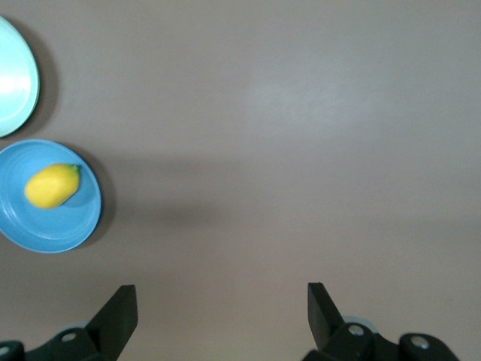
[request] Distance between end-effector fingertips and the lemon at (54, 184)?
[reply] 0.403 m
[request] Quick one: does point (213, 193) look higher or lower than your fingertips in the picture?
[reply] higher
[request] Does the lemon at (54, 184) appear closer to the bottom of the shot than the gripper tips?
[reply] no
